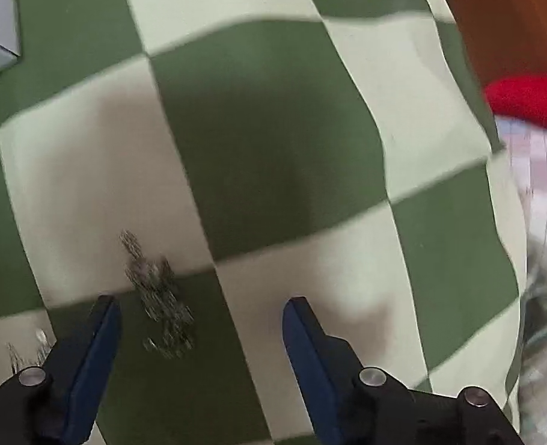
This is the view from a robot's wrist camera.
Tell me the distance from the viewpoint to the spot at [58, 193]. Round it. 12 cm
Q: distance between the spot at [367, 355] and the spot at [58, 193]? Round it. 14 cm
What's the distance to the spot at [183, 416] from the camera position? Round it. 13 cm
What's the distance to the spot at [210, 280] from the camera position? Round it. 13 cm
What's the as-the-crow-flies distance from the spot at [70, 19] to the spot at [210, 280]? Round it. 12 cm
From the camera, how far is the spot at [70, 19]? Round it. 12 cm
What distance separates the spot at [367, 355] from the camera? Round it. 14 cm
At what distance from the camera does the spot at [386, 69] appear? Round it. 14 cm
